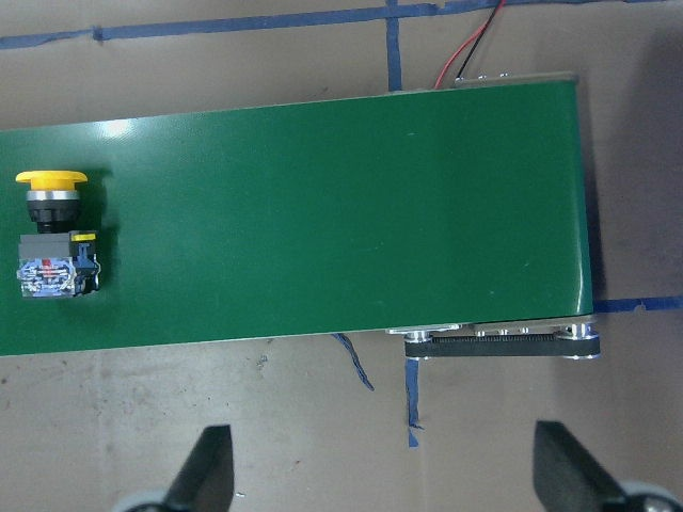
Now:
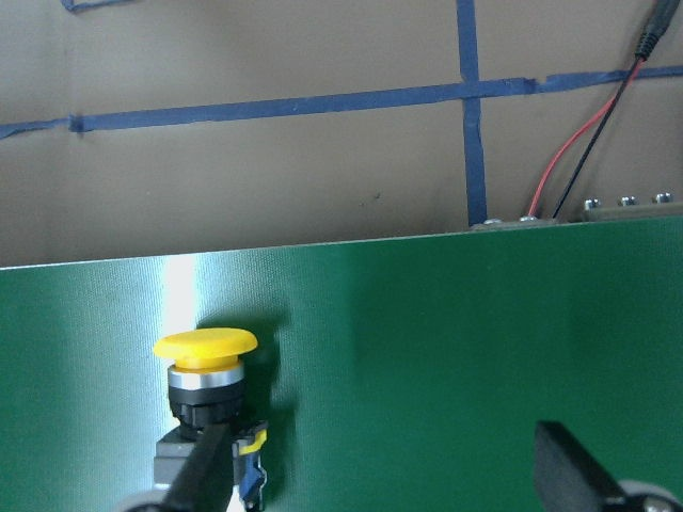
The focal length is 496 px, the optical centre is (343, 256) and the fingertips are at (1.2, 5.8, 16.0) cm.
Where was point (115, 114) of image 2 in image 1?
[127, 26]
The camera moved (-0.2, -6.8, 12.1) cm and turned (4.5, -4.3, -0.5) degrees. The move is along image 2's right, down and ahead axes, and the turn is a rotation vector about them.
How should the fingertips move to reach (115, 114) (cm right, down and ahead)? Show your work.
In image 1: (127, 26)
Lens distortion: small
Without the rotation = (127, 26) rotated by (-4.5, 4.3, 0.5) degrees = (178, 76)
Disparity in x = 178 − 115 = 63 px
Pixels from centre = 178 − 343 = -165 px
Depth = (focal length × move right − pixels from centre × move ahead) / disparity = (496 × (-0.2) − (-165) × 12.1) / 63 = (-99.2 − (-1996.5)) / 63 = 1897.3 / 63 = 30.1 cm
Right of the camera = (x − centre x) × depth / focal length = (115 − 343) × 30.1 / 496 = -13.8 cm
Down from the camera = (y − centre y) × depth / focal length = (114 − 256) × 30.1 / 496 = -8.6 cm
From the fingertips = (right, down, depth) − fingertips = (-13.8, -8.6, 30.1) − (1.2, 5.8, 16.0) = (-15.0, -14.4, 14.1) cm
If I closed now, would that point be between the fingertips? no
